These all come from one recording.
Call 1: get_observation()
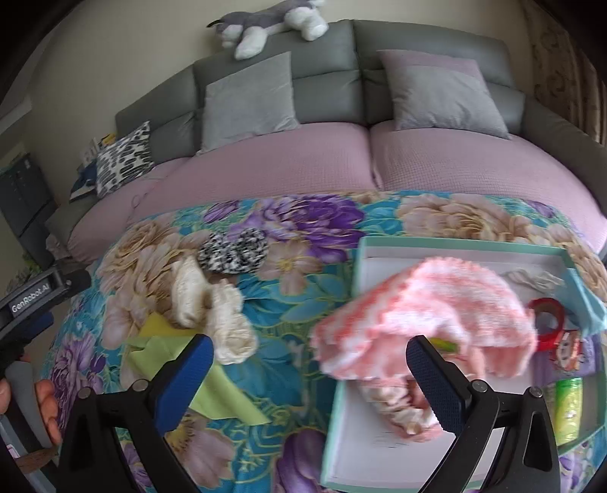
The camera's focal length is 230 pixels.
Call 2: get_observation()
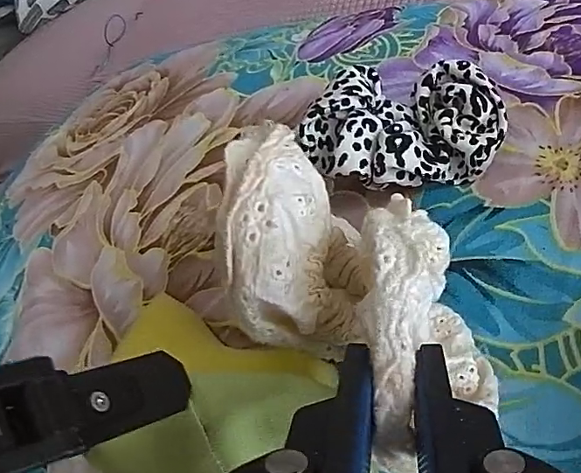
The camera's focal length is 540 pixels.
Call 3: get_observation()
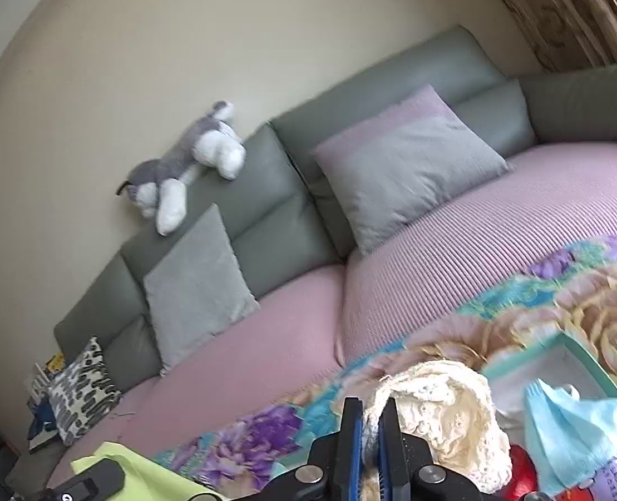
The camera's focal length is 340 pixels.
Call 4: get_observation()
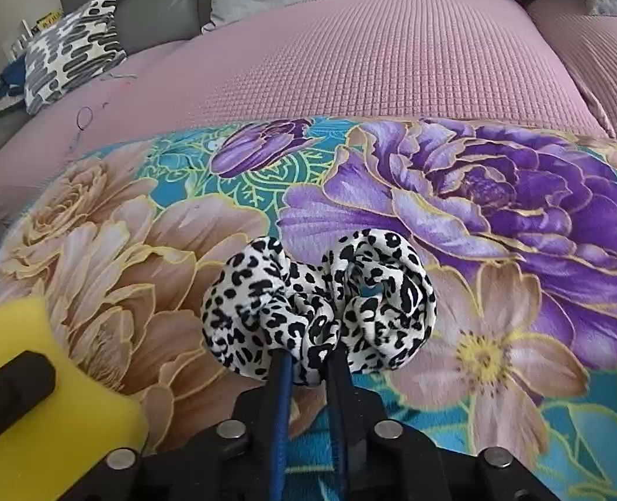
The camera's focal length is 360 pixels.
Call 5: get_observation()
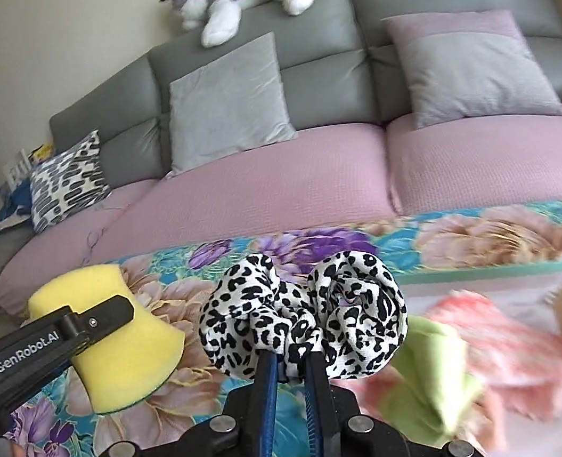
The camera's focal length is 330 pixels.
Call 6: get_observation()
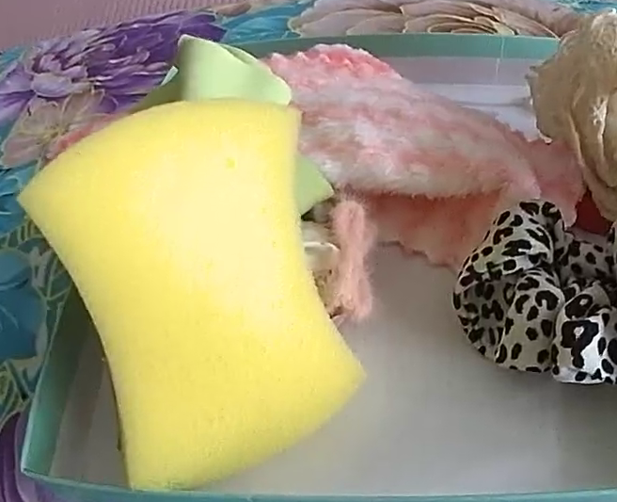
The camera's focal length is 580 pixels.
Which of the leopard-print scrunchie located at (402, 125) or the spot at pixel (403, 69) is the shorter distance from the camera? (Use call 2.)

The leopard-print scrunchie located at (402, 125).

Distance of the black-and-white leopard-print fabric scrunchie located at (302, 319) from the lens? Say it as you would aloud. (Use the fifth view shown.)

Thirteen centimetres.

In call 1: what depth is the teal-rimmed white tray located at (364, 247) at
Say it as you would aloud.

Twenty-four centimetres.

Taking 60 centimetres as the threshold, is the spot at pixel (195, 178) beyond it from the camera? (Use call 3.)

Yes.

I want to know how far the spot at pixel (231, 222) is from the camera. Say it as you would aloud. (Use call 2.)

Fifteen centimetres.

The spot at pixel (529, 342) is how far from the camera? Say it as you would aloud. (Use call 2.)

Sixteen centimetres.

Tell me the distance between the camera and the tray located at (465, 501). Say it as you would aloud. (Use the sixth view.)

Thirteen centimetres.

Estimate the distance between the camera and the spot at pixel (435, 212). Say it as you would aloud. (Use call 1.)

Twenty-nine centimetres.

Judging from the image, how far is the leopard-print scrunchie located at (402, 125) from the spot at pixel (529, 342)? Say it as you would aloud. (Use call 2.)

Eleven centimetres.

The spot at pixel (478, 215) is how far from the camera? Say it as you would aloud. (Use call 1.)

Twenty-seven centimetres.

